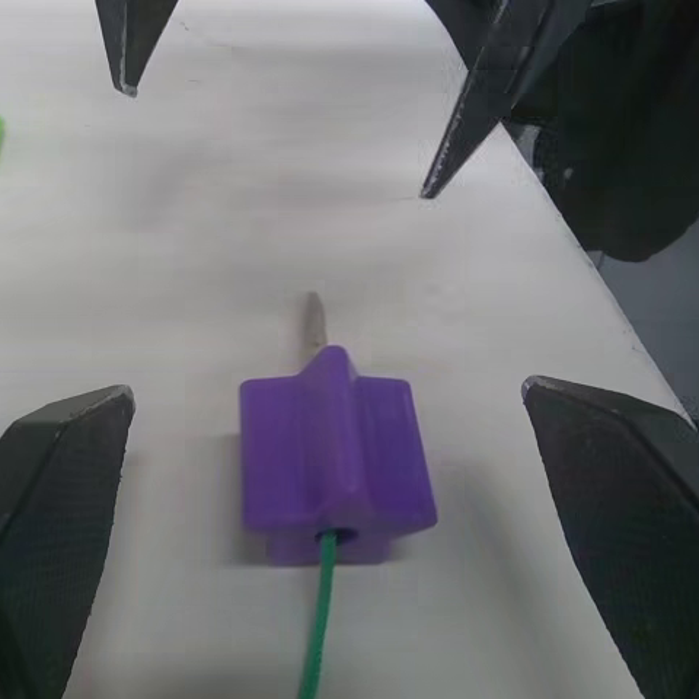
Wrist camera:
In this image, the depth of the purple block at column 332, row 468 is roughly 9.2 centimeters.
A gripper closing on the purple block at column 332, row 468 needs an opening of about 3.2 centimeters.
